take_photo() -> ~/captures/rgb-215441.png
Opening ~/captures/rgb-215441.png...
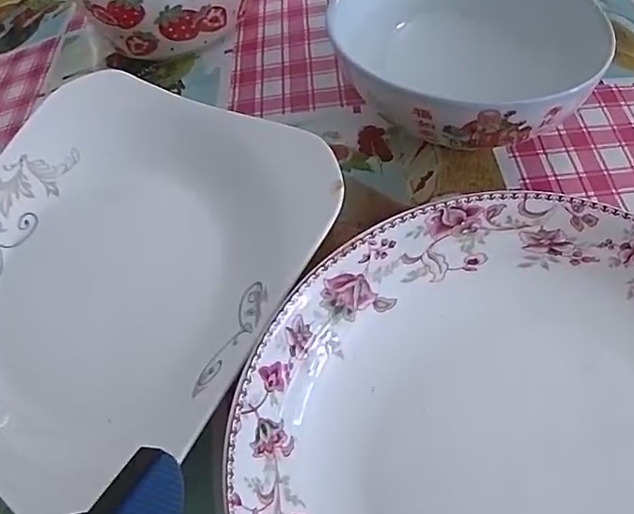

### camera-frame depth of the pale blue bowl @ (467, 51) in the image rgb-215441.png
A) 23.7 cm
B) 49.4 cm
A

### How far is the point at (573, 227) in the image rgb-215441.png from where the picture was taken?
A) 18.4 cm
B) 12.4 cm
A

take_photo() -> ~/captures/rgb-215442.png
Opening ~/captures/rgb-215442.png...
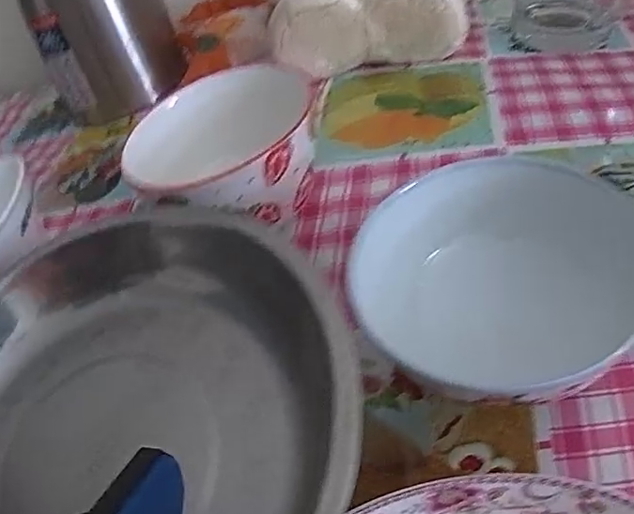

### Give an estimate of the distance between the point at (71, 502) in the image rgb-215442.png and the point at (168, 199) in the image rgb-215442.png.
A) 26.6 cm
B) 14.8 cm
B

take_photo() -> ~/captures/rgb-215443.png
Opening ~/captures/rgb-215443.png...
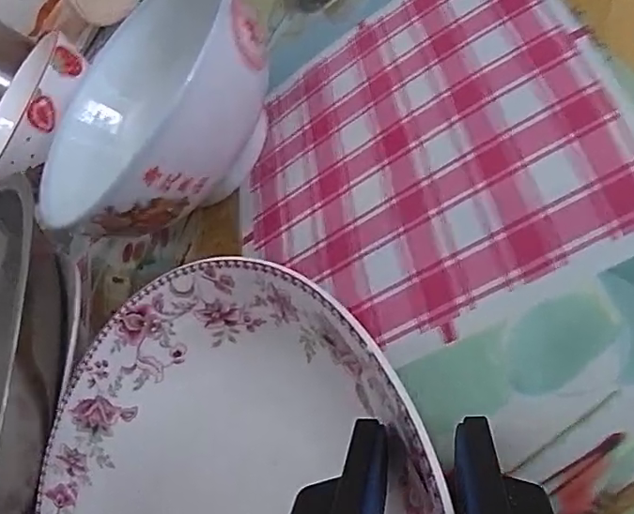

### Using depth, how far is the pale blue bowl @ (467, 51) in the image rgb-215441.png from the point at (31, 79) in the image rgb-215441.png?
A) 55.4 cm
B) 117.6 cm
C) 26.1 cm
C

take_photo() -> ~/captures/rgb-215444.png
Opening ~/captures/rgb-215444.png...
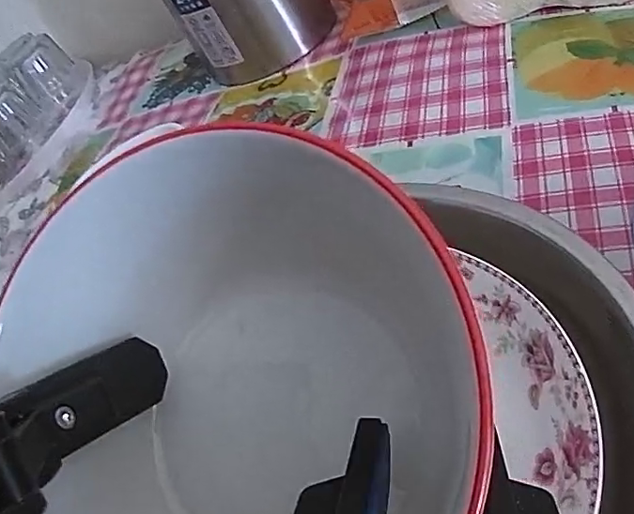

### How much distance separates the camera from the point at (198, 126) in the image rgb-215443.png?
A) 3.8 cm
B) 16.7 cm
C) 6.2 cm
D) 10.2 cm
B

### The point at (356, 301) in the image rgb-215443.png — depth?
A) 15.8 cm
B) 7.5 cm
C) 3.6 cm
A

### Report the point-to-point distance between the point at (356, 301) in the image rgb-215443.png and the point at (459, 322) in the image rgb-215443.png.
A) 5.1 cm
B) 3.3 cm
B

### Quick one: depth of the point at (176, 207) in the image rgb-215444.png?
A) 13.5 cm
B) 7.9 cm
A

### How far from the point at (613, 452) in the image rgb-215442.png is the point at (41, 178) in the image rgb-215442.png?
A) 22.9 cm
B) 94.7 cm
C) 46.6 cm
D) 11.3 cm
C

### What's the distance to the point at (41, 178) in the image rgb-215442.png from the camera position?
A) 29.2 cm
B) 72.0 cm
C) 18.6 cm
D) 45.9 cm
D

